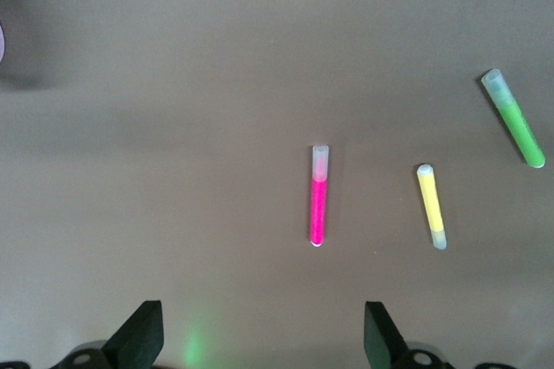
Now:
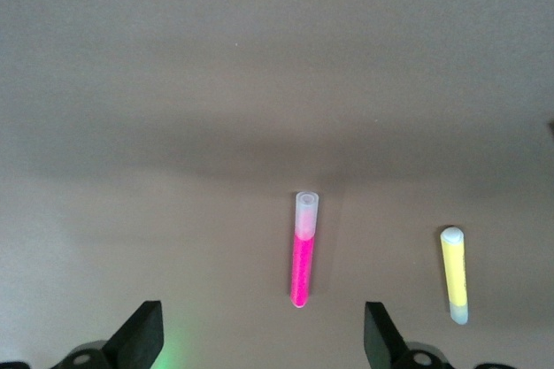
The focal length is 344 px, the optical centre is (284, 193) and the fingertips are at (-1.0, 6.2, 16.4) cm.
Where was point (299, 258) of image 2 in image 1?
[316, 198]
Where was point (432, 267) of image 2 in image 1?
[414, 200]
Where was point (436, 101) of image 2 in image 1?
[401, 69]
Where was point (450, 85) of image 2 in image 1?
[408, 58]
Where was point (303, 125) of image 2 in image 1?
[316, 94]
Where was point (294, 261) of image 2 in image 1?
[312, 202]
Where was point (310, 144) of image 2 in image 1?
[320, 108]
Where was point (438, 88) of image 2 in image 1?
[401, 60]
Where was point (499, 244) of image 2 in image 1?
[459, 176]
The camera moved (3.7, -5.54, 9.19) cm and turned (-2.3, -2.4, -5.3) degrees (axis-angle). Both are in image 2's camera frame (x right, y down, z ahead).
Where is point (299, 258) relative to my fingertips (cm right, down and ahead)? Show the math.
In image 1: (316, 198)
Lens distortion: small
Without the rotation = (316, 198) rotated by (2.3, 2.4, 5.3) degrees = (331, 188)
Parallax in y = 188 - 258 = -70 px
Pixels from centre = 188 - 193 = -5 px
Depth = (focal length × move down - pixels from centre × move ahead) / parallax = (344 × (-5.54) - (-5) × 9.19) / (-70) = (-1905.76 - (-45.95)) / (-70) = -1859.81 / (-70) = 26.6 cm
Right of the camera = (x - centre x) × depth / focal length = (299 - 284) × 26.6 / 344 = 1.2 cm
Down from the camera = (y - centre y) × depth / focal length = (258 - 193) × 26.6 / 344 = 5.0 cm
From the fingertips = (right, down, depth) - fingertips = (1.2, 5.0, 26.6) - (-1.0, 6.2, 16.4) = (2.2, -1.2, 10.2) cm
Is that point where the fingertips would close? no
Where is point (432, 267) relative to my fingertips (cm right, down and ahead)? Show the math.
In image 1: (414, 200)
Lens distortion: small
Without the rotation = (414, 200) rotated by (2.3, 2.4, 5.3) degrees = (430, 199)
Parallax in y = 199 - 267 = -68 px
Pixels from centre = 199 - 193 = 6 px
Depth = (focal length × move down - pixels from centre × move ahead) / parallax = (344 × (-5.54) - 6 × 9.19) / (-68) = (-1905.76 - 55.14) / (-68) = -1960.9 / (-68) = 28.8 cm
Right of the camera = (x - centre x) × depth / focal length = (432 - 284) × 28.8 / 344 = 12.4 cm
Down from the camera = (y - centre y) × depth / focal length = (267 - 193) × 28.8 / 344 = 6.2 cm
From the fingertips = (right, down, depth) - fingertips = (12.4, 6.2, 28.8) - (-1.0, 6.2, 16.4) = (13.4, 0.0, 12.4) cm
Is that point where the fingertips would close? no
